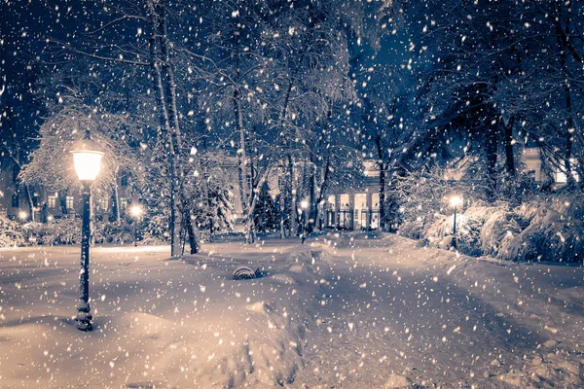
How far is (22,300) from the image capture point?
7.01 meters

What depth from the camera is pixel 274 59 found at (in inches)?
701

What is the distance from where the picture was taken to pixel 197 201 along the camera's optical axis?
19.3m

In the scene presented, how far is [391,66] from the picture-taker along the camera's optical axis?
23.6m

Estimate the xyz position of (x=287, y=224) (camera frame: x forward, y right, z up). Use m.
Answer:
(31.62, -0.36, -2.47)

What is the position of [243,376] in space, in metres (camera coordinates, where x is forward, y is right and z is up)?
(4.73, -0.60, -2.27)

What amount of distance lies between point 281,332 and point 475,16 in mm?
13072

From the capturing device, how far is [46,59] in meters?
22.8

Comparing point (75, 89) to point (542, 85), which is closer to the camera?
point (542, 85)

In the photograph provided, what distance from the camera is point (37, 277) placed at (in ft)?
31.6

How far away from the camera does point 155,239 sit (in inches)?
888

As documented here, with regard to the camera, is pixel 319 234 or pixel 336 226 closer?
pixel 319 234

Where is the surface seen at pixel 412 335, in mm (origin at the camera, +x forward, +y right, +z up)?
(6484, 2050, -2399)

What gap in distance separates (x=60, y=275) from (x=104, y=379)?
682cm

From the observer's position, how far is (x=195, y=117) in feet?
84.5

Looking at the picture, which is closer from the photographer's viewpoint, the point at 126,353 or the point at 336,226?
the point at 126,353

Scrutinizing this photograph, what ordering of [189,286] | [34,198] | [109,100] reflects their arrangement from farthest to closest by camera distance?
[34,198] > [109,100] > [189,286]

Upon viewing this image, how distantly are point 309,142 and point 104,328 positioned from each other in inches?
827

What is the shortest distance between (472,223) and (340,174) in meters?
14.9

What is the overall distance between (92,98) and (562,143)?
27419mm

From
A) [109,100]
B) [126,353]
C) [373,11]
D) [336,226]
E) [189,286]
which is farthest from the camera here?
[336,226]

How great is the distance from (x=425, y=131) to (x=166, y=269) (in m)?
15.1

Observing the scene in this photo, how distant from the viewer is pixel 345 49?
62.7ft
